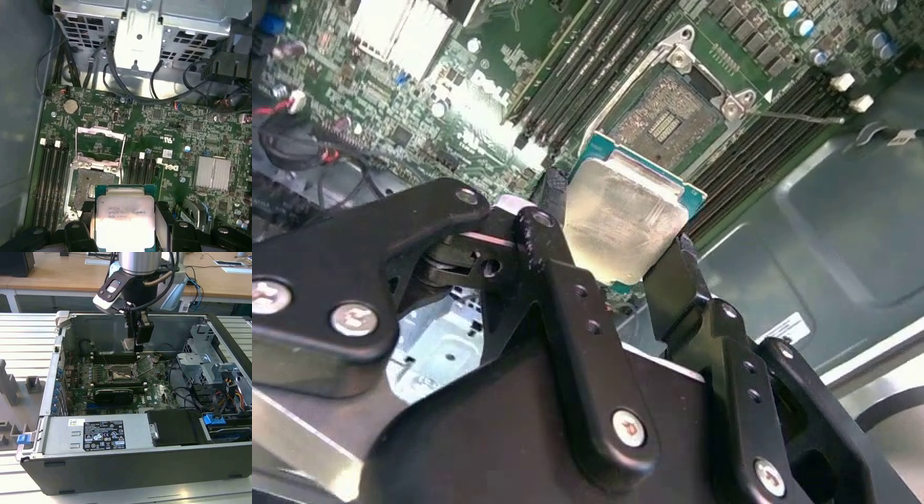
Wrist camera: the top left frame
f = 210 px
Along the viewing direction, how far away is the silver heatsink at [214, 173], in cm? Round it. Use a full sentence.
Measured from the camera, the silver heatsink at [214, 173] is 29 cm away.

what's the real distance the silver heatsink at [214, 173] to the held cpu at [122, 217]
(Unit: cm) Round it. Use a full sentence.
The silver heatsink at [214, 173] and the held cpu at [122, 217] sit about 19 cm from each other.

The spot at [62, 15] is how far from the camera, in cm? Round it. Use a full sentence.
Measured from the camera, the spot at [62, 15] is 23 cm away.

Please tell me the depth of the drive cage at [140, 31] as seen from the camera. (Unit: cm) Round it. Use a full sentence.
The drive cage at [140, 31] appears at a camera distance of 22 cm.

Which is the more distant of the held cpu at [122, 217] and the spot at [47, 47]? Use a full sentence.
Between the spot at [47, 47] and the held cpu at [122, 217], the one that lies farther from the camera is the spot at [47, 47].

